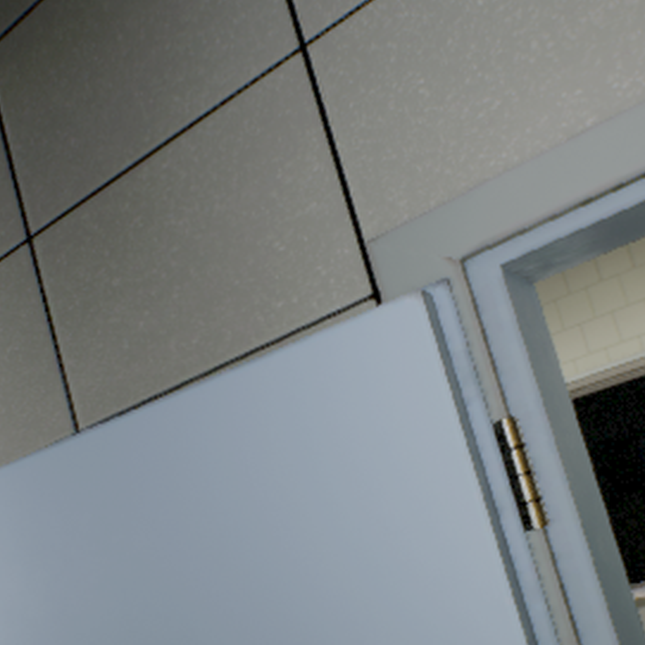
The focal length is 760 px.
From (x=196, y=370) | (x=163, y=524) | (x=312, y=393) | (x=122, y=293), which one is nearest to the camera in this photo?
(x=312, y=393)

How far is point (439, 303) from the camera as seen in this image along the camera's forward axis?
1.28 m

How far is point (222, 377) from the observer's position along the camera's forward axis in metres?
1.38

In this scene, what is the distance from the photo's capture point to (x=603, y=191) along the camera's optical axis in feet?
3.89

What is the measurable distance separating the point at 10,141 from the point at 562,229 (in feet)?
4.48

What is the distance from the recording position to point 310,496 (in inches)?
49.9

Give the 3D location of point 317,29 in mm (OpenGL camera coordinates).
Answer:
(-9, 512, -1517)

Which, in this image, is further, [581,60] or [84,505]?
[84,505]

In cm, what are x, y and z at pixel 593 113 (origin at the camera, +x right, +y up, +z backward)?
(41, 30, -123)

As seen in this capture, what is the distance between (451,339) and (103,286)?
857 mm

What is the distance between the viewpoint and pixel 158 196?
1.68 meters

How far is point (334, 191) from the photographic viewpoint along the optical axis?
1.46 meters

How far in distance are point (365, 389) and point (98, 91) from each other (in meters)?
0.99

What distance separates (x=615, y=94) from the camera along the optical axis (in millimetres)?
1222

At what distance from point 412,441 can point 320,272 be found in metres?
0.40

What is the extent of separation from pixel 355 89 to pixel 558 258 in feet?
1.54

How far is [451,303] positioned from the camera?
127 cm

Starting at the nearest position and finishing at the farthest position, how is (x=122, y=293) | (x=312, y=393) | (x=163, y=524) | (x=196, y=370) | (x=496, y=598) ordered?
(x=496, y=598) < (x=312, y=393) < (x=163, y=524) < (x=196, y=370) < (x=122, y=293)

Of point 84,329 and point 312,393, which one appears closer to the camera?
point 312,393

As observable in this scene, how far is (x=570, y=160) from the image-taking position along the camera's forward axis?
1217 mm

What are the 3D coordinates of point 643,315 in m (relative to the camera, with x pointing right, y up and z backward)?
(2.42, 0.01, -5.86)

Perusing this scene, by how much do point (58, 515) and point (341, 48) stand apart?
3.42 ft

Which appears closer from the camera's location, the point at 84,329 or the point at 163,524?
the point at 163,524
